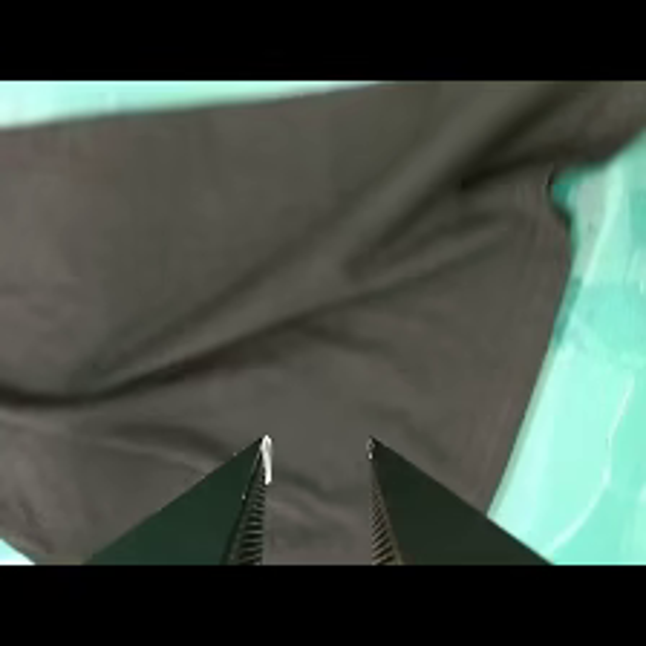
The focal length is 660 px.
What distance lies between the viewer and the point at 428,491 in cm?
13.3

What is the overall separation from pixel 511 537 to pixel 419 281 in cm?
24.0

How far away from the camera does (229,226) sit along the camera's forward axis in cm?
37.3

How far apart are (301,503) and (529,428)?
0.477 ft

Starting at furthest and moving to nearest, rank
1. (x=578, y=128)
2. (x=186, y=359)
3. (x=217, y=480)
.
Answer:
1. (x=186, y=359)
2. (x=578, y=128)
3. (x=217, y=480)

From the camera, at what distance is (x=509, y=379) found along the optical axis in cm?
33.5

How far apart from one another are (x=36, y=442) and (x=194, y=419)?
0.126 metres

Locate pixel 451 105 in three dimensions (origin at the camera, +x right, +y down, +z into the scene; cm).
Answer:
(8.1, -12.0, 31.3)

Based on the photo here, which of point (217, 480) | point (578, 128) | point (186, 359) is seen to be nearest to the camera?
point (217, 480)

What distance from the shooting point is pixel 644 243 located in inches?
11.74

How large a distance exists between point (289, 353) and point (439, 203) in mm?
118

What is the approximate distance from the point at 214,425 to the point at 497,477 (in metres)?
0.172

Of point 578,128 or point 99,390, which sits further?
point 99,390

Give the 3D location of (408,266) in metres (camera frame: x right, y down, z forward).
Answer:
(0.065, -0.047, 0.339)

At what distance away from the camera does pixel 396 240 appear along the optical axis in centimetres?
33.8

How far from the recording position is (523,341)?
328 mm

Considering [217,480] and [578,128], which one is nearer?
[217,480]

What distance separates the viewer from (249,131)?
0.357 metres

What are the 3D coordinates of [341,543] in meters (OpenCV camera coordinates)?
(0.038, 0.114, 0.409)

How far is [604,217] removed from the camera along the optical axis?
0.302 metres

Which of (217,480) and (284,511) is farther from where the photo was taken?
(284,511)

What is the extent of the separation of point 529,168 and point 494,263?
1.82 inches

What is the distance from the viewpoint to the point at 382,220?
33.8 cm
